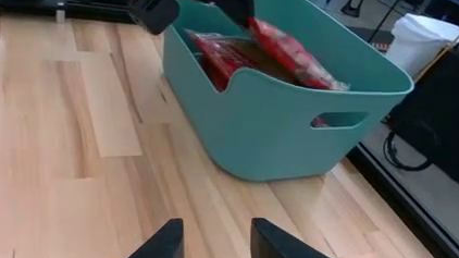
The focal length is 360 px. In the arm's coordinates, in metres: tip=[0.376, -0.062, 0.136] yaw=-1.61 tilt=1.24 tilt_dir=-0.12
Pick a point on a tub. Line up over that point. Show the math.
Tub: at (278, 125)
Where the gripper would land: below the image
Error right in the image ≈ 0.080 m
Error up in the image ≈ 0.176 m
Image right, in the arm's axes = (cos(yaw), sin(yaw)) = (cos(-1.61), sin(-1.61)) = (-0.039, -0.999)
Image up, in the arm's axes = (-sin(yaw), cos(yaw)) = (0.999, -0.039)
Move = error right * image right + error up * image up = 0.080 * (-0.039, -0.999) + 0.176 * (0.999, -0.039) = (0.173, -0.087) m
Target = tip + move = (0.376, -0.062) + (0.173, -0.087) = (0.549, -0.149) m
Length of the move = sqrt(0.173^2 + (-0.087)^2) = 0.194 m
Lined up before the move (within 0.02 m)? 0.194 >= 0.02, so no
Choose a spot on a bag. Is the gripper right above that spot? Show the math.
Bag: at (294, 62)
Where the gripper would land: below the image
Error right in the image ≈ 0.100 m
Error up in the image ≈ 0.253 m
Image right, in the arm's axes = (cos(yaw), sin(yaw)) = (cos(-1.61), sin(-1.61)) = (-0.039, -0.999)
Image up, in the arm's axes = (-sin(yaw), cos(yaw)) = (0.999, -0.039)
Move = error right * image right + error up * image up = 0.100 * (-0.039, -0.999) + 0.253 * (0.999, -0.039) = (0.249, -0.110) m
Target = tip + move = (0.376, -0.062) + (0.249, -0.110) = (0.625, -0.172) m
Length of the move = sqrt(0.249^2 + (-0.110)^2) = 0.272 m
Lined up (within 0.02 m)? 0.272 >= 0.02, so no
